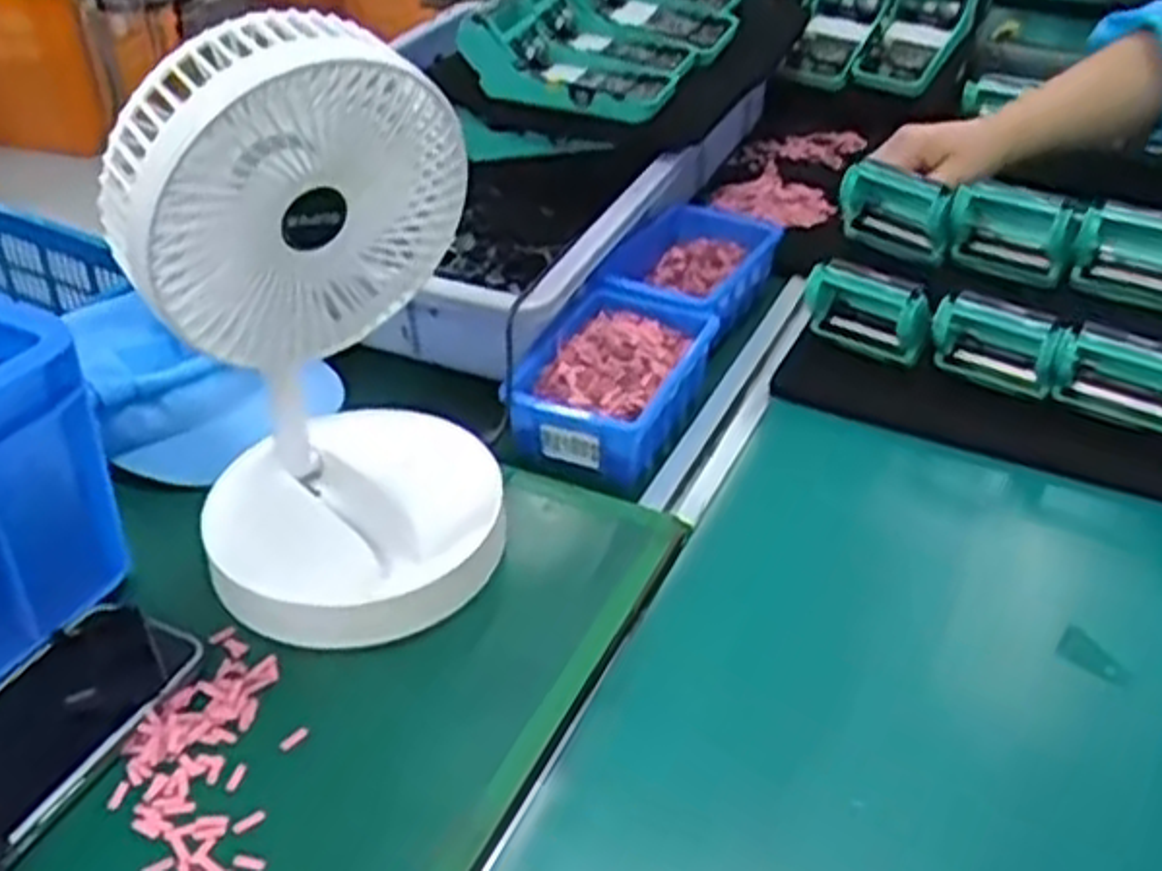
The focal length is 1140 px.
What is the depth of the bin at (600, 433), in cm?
74.6
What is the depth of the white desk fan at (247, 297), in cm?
54.6
